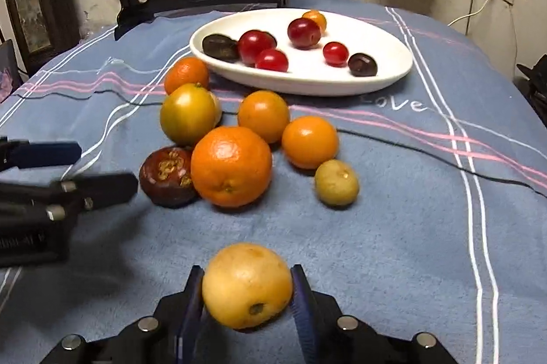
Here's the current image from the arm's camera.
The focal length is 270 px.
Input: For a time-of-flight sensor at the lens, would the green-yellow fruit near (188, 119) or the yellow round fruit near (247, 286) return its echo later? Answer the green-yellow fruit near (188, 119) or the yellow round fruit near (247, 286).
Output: The green-yellow fruit
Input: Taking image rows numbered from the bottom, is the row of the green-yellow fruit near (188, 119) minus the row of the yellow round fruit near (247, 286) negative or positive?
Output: Positive
